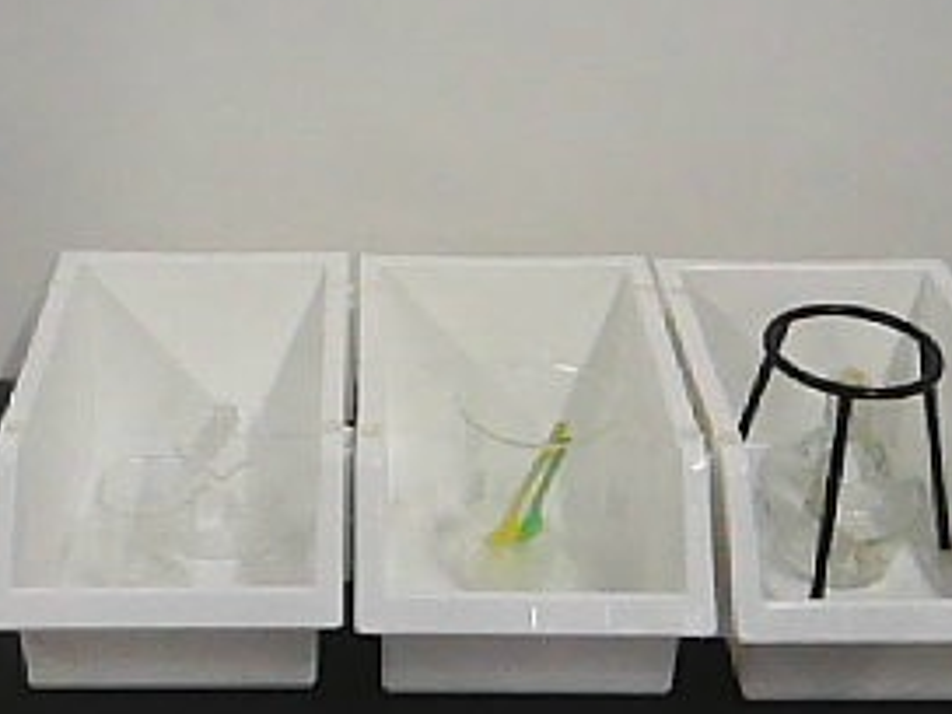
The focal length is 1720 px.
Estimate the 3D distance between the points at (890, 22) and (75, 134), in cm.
44.7
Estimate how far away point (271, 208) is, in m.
0.972
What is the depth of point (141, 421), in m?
0.947
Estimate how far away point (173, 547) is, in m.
0.847
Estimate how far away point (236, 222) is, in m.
0.974
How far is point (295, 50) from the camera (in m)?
0.939
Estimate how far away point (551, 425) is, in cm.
92.7
